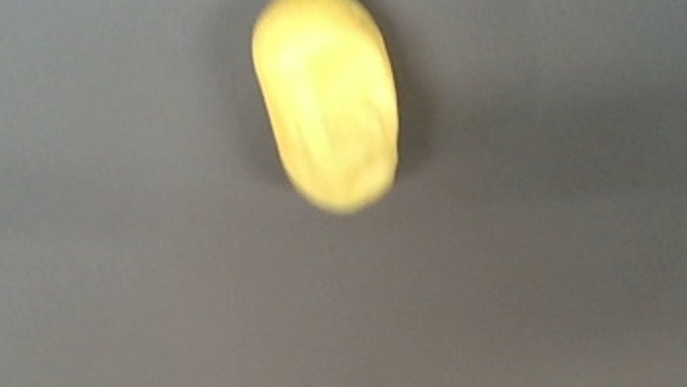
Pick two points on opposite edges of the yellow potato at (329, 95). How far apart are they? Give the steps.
Real size ≈ 5.0 cm
Endpoints: (269, 113), (391, 78)
Apparent size = sqrt((391 - 269)^2 + (113 - 78)^2) = 127 px
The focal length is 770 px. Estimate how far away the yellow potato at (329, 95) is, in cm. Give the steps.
Distance = focal length * real size / apparent size = 770 * 5.0 / 127 = 30.3 cm
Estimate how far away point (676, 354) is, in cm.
40.2
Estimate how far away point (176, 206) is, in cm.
36.4
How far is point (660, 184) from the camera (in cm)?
35.5
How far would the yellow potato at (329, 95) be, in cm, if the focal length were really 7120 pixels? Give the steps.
Distance = focal length * real size / apparent size = 7120 * 5.0 / 127 = 280.3 cm
